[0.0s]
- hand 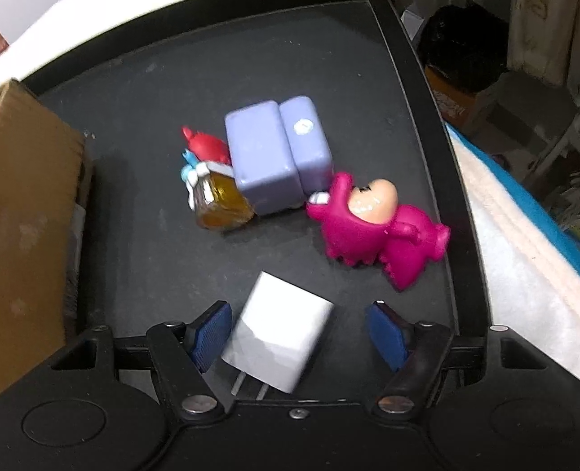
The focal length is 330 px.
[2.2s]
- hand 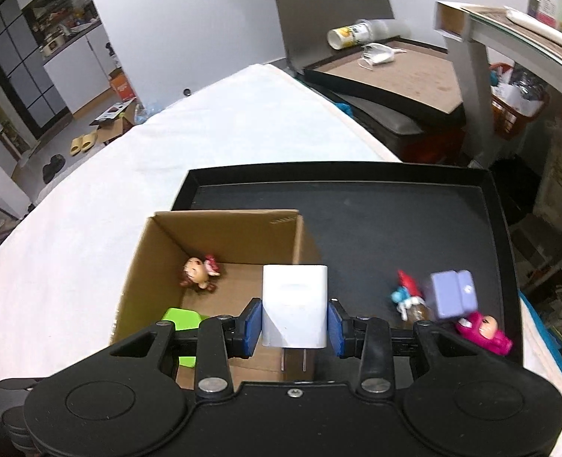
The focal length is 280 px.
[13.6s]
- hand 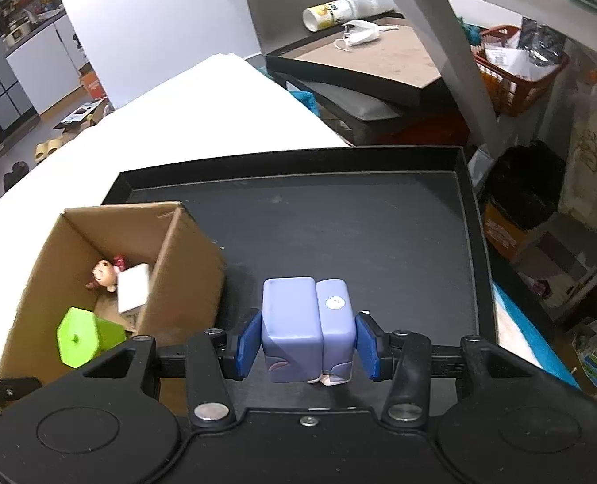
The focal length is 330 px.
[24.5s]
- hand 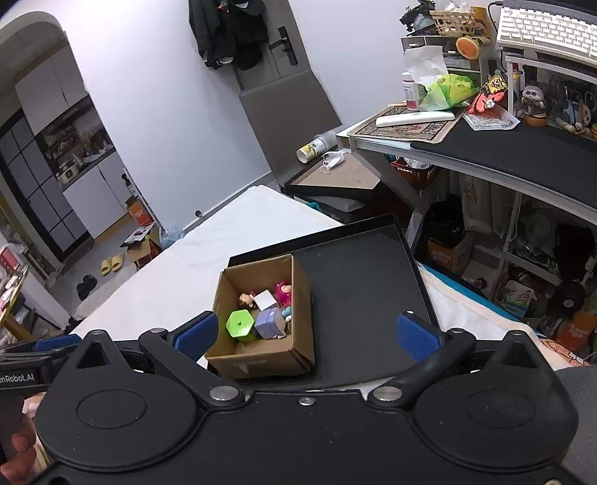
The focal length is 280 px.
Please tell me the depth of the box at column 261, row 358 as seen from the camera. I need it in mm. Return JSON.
{"result_mm": 401}

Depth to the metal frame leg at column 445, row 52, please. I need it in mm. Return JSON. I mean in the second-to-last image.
{"result_mm": 298}

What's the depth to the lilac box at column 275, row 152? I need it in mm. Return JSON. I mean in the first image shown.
{"result_mm": 149}

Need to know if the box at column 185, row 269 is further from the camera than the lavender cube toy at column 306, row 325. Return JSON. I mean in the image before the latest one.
{"result": true}

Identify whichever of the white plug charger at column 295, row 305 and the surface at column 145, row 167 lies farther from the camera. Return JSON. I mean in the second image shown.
{"result": "surface at column 145, row 167"}

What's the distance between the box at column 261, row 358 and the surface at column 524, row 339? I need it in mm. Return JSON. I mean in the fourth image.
{"result_mm": 389}

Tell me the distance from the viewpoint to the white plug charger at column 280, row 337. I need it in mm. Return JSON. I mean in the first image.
{"result_mm": 149}

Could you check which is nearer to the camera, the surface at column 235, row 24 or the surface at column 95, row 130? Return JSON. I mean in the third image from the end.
{"result": "surface at column 235, row 24"}

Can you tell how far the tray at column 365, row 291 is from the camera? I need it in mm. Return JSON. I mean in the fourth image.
{"result_mm": 542}

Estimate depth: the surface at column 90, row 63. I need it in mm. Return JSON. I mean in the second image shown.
{"result_mm": 1804}

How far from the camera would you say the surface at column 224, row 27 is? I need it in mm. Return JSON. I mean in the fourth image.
{"result_mm": 1094}

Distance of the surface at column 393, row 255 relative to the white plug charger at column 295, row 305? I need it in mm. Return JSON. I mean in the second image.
{"result_mm": 205}

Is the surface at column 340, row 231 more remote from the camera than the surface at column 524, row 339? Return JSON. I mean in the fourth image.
{"result": true}

